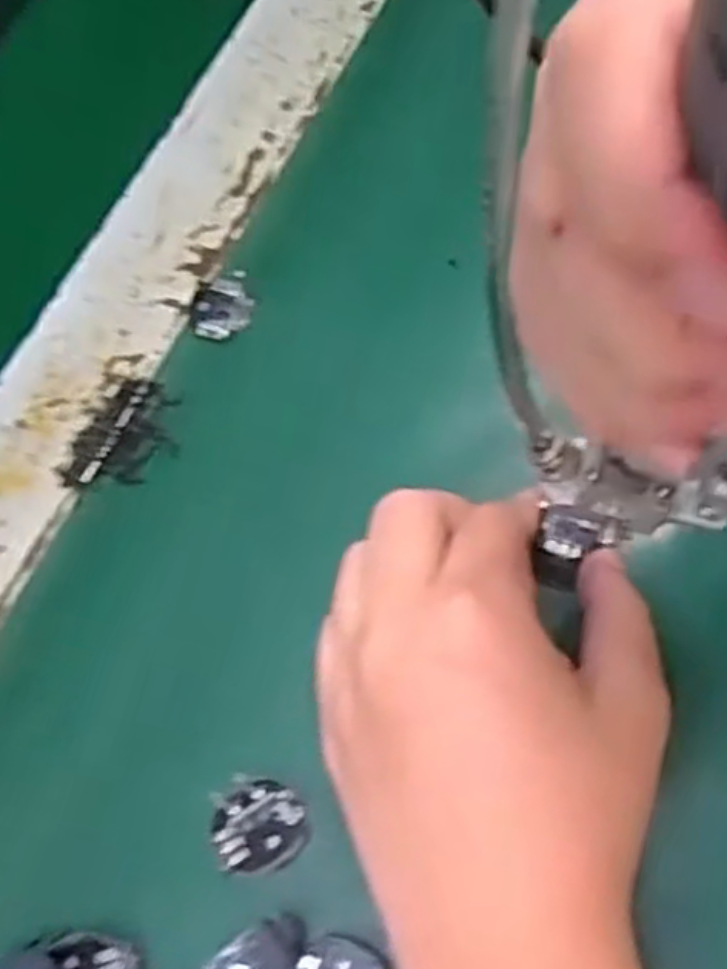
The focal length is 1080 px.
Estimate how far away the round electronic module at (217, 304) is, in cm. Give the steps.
Edges: (187, 308), (255, 308)
Actual size ≈ 2.5 cm
Size in pixels = 255 − 187 = 68 px
Distance = focal length × actual size / size in pixels = 1080 × 2.5 / 68 = 39.7 cm
